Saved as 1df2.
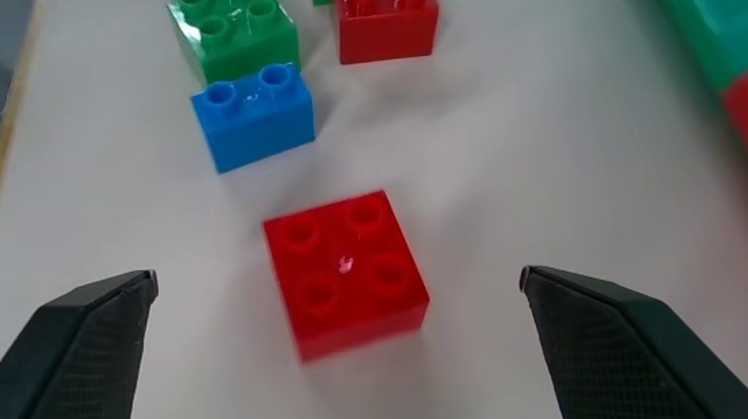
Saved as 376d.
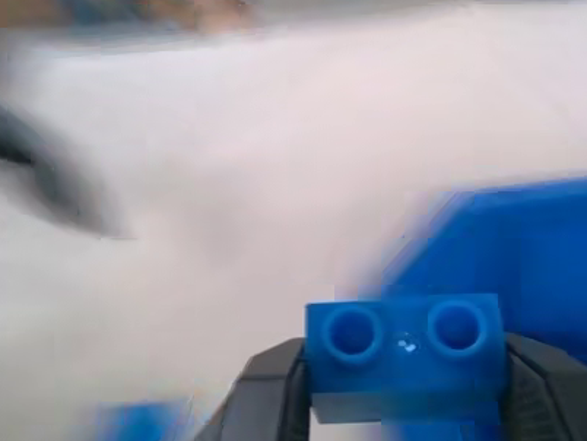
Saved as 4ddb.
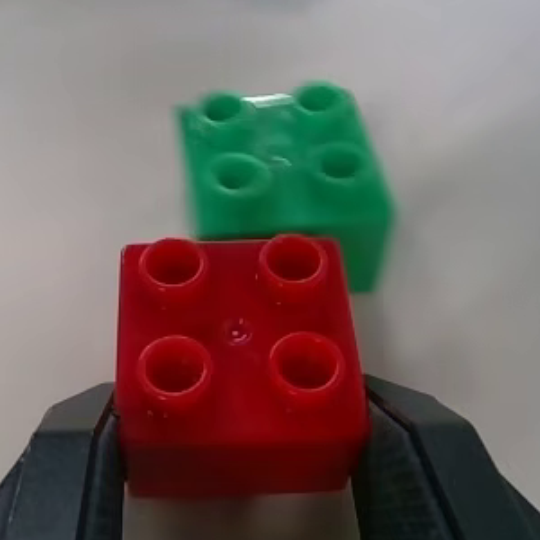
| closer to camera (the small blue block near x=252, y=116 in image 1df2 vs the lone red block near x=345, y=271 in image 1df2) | The lone red block. |
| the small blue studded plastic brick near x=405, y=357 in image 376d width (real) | 3.1 centimetres. |
